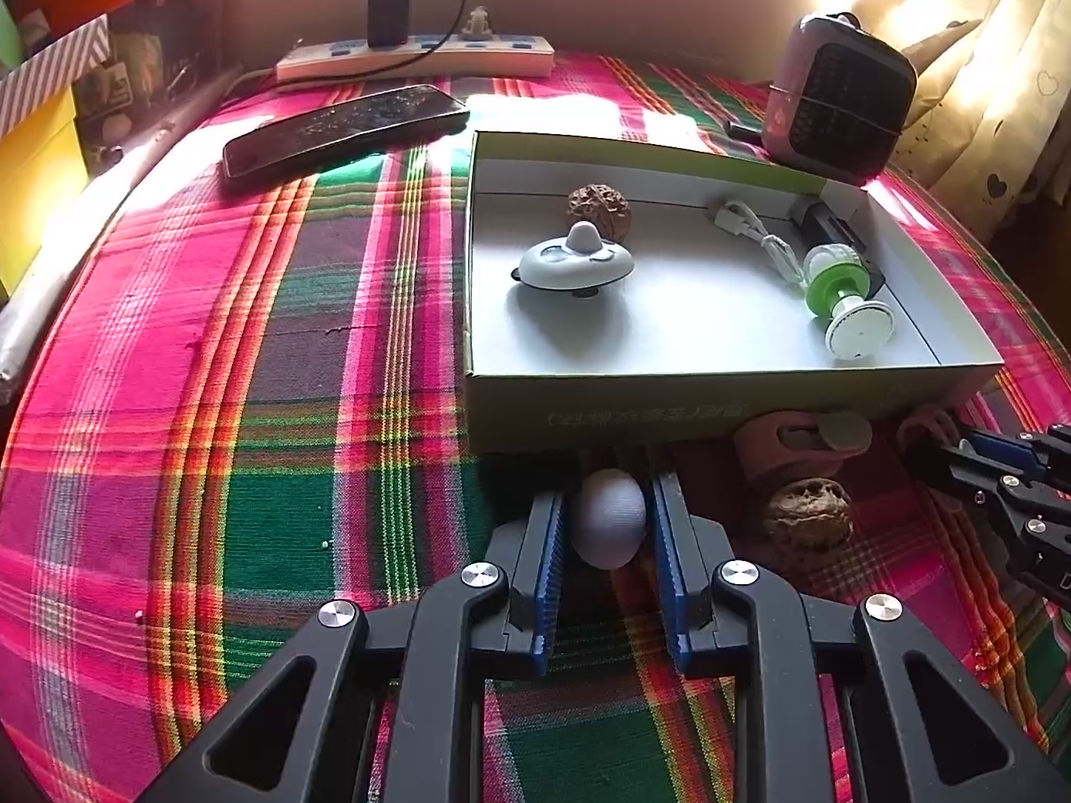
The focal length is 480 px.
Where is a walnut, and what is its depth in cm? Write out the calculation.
Location: (598, 205)
Endpoints: (568, 200), (631, 220)
Span in pixels = sqrt((631 - 568)^2 + (220 - 200)^2) = 66 px
Physical span: about 2.9 cm
Depth = focal length * physical span / span in pixels = 480 * 2.9 / 66 = 21.1 cm
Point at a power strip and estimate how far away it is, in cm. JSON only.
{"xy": [496, 55], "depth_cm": 34.4}
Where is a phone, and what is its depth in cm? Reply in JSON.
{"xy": [419, 114], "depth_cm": 25.3}
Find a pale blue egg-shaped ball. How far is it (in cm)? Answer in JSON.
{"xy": [607, 514], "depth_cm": 10.8}
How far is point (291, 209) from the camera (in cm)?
19.1
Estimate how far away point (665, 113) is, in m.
0.362
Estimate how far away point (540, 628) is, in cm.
7.1
